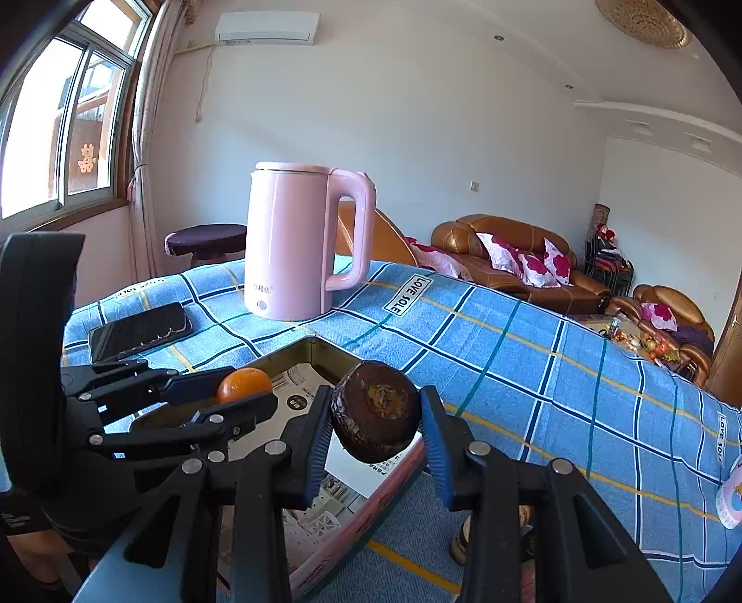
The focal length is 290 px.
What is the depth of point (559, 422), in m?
0.25
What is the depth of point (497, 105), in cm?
209.0
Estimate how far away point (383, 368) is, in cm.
11.2
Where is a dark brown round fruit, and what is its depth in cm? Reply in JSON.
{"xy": [376, 411], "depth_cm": 9.9}
